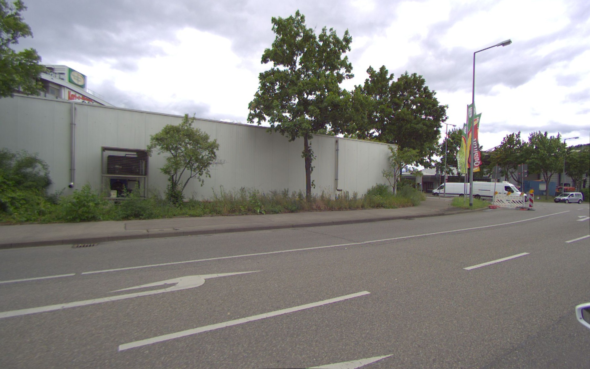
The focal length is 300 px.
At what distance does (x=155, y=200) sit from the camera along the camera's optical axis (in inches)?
512

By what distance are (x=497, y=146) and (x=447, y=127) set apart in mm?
10262

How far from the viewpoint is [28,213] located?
10.00 metres

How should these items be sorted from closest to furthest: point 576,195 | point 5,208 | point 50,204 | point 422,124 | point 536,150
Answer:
point 5,208
point 50,204
point 422,124
point 576,195
point 536,150

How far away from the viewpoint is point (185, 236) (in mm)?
8824

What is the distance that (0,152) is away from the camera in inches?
436

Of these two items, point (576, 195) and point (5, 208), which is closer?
point (5, 208)

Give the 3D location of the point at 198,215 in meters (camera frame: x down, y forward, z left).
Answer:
(1.11, 12.23, 4.02)

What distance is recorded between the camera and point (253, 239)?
8632 mm

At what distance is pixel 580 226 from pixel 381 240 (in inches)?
409

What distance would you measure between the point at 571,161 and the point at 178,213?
7312cm

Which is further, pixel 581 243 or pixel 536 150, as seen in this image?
pixel 536 150

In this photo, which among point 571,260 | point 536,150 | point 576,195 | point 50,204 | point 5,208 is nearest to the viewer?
point 571,260

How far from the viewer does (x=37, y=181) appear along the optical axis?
37.9 ft

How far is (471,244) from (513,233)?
3.37 meters

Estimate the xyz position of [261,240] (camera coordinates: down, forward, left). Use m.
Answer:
(1.43, 8.43, 1.01)

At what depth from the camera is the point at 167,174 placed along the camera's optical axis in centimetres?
1516

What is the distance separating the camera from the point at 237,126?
17.1m

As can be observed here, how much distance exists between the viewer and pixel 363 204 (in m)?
18.2

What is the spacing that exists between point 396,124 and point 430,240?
692 inches

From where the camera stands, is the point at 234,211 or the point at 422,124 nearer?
the point at 234,211

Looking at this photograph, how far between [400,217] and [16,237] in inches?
557

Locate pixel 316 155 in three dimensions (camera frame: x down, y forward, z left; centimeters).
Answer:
(-202, 2005, -130)
